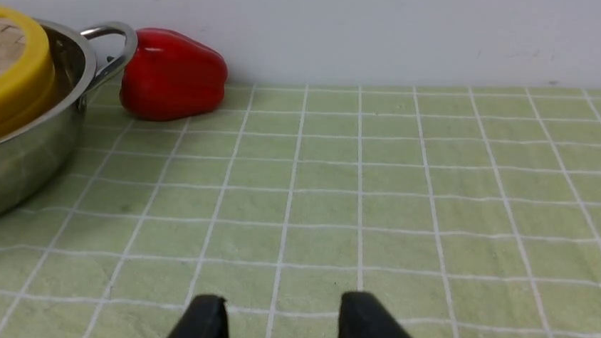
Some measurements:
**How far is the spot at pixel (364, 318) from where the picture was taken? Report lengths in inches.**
4.1 in

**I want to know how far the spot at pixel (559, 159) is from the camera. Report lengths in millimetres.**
477 mm

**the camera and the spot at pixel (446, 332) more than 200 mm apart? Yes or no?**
yes

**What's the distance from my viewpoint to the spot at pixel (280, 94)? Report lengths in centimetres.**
58.1 cm

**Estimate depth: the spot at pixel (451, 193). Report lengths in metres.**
0.447 m

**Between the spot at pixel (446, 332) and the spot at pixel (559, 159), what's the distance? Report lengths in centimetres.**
19.8 cm

